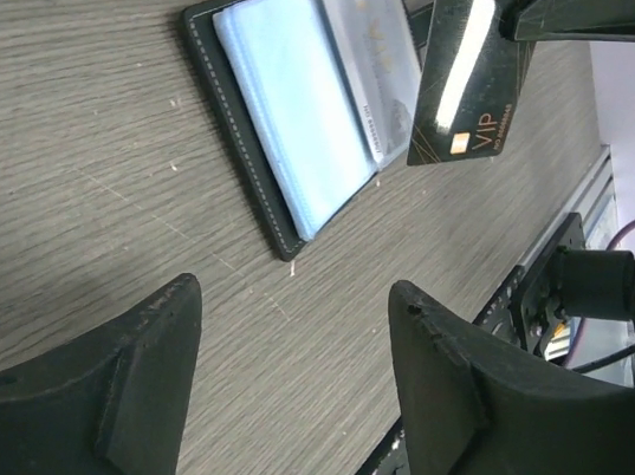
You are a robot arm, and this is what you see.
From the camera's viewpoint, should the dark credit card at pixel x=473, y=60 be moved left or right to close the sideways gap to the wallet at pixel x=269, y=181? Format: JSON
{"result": "left"}

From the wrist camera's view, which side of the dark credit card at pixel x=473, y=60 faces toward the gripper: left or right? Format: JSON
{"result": "left"}

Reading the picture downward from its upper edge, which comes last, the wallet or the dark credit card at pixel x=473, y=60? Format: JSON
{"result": "the wallet"}

